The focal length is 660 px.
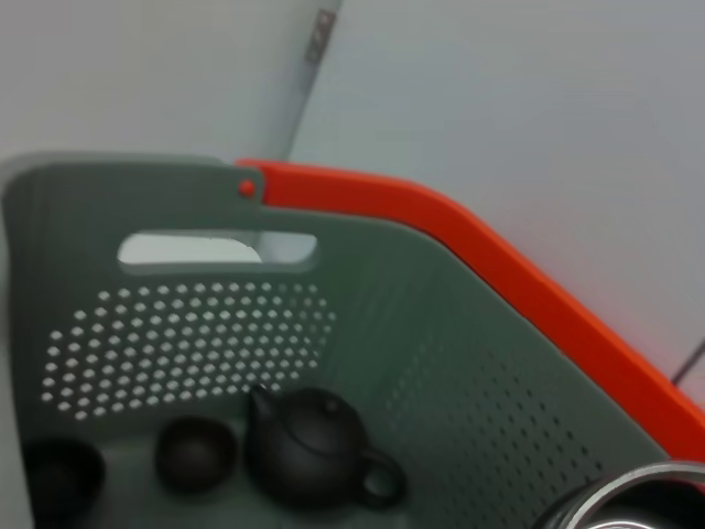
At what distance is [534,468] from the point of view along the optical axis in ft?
1.169

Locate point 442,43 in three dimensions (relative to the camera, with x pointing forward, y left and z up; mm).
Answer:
(487, -60, 163)

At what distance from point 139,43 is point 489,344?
0.342 metres

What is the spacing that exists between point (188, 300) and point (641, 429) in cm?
23.3

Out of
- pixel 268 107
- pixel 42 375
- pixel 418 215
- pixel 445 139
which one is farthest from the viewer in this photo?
pixel 268 107

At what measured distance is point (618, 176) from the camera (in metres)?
0.363

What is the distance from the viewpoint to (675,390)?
30.0 cm

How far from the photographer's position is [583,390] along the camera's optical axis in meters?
0.332

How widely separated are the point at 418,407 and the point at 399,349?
0.038 m

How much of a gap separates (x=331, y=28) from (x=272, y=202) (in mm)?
267

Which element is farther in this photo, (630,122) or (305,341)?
(305,341)

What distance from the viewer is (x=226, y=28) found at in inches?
20.58

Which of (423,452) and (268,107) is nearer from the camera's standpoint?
(423,452)

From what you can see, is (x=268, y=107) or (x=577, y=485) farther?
(x=268, y=107)

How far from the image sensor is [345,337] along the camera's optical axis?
43.3cm

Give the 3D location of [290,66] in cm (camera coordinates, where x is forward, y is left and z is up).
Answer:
(56.6, 5.8, 17.0)

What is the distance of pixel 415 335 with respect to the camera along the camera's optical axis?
421mm

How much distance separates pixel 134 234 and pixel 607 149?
25.2 centimetres

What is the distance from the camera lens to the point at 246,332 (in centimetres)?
39.7

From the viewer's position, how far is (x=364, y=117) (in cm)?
55.0

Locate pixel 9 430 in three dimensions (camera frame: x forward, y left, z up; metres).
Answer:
(0.202, 0.105, -0.049)

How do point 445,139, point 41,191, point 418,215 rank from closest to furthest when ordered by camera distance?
point 41,191 → point 418,215 → point 445,139

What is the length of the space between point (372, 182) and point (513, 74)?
0.421ft
